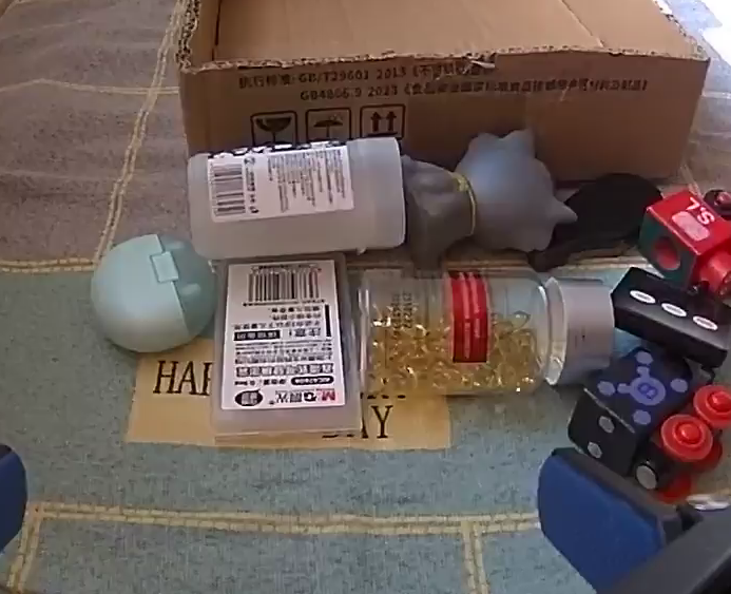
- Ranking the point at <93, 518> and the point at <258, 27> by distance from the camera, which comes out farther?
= point at <258, 27>
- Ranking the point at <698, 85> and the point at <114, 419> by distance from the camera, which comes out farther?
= point at <698, 85>
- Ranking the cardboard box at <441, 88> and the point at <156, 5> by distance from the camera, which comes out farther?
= point at <156, 5>
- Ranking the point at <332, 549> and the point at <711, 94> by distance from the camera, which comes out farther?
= point at <711, 94>
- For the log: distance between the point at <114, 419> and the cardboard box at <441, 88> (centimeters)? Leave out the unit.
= 19.8
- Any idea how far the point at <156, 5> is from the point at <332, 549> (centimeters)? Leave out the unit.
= 42.1
